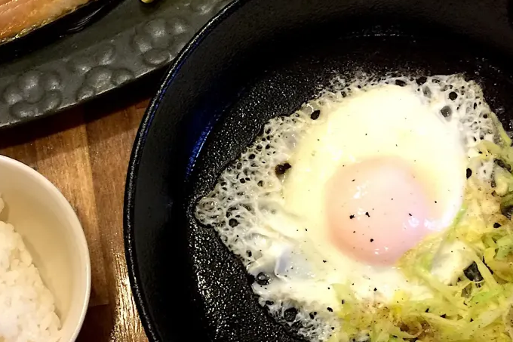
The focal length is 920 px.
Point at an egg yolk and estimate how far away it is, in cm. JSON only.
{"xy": [378, 210], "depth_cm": 37.6}
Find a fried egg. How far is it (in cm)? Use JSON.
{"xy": [351, 192], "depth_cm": 37.9}
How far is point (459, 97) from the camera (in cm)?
38.9
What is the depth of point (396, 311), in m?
0.37
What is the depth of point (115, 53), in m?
0.40
